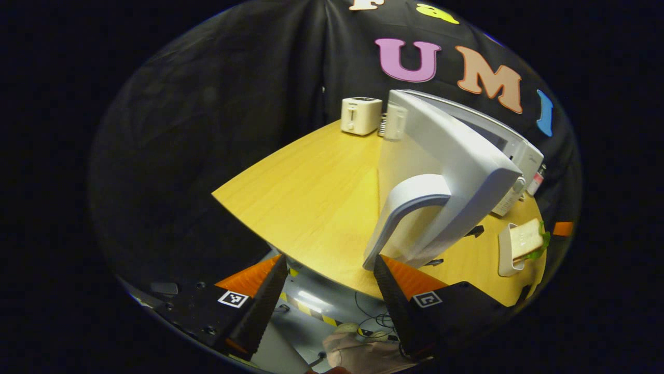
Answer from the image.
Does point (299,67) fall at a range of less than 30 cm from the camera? no
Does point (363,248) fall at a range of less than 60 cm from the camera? yes
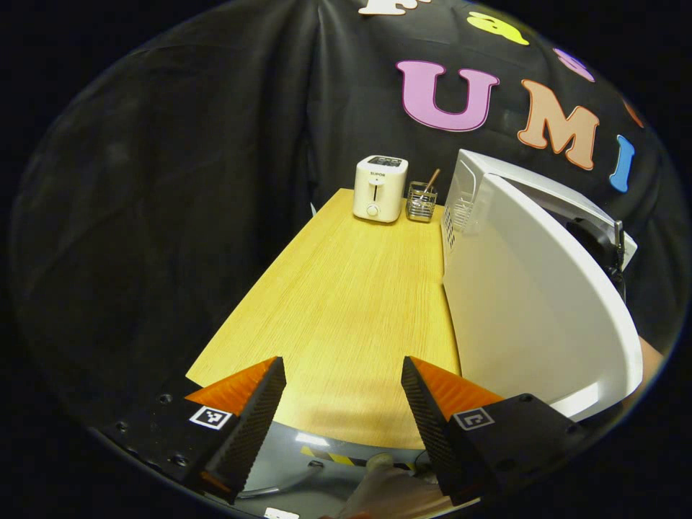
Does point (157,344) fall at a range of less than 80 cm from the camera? yes
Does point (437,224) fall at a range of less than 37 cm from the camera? no
